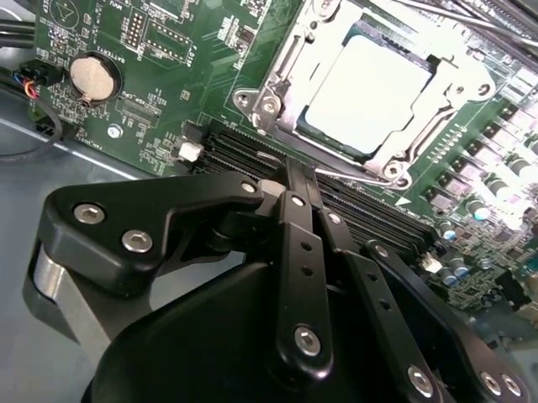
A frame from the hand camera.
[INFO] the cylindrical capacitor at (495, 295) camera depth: 8.4 inches.
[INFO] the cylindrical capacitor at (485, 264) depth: 8.0 inches.
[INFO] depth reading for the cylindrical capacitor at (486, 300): 8.6 inches.
